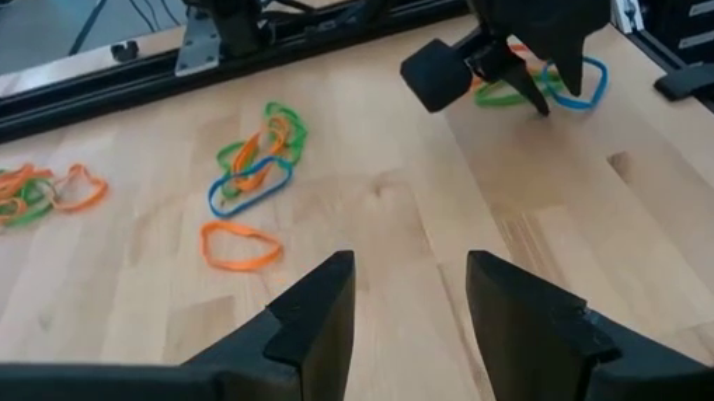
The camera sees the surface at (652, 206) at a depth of 28.8 cm.
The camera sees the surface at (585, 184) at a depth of 31.2 cm.
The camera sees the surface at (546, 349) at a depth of 6.8 cm.
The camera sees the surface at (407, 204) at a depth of 33.5 cm.
